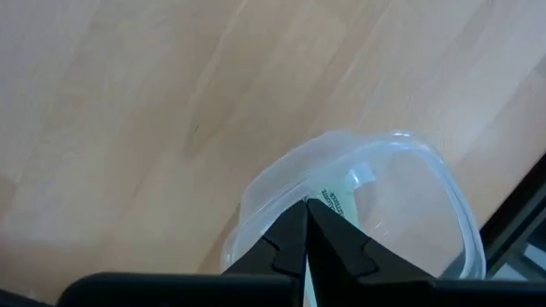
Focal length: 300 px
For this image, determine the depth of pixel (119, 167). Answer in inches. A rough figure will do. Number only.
5
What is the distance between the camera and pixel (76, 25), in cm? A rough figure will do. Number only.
12
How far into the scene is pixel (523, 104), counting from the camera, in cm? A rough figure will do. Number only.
17
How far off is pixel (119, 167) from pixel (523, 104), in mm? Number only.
217
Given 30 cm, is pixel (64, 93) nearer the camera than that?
Yes.
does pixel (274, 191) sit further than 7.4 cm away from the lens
Yes.
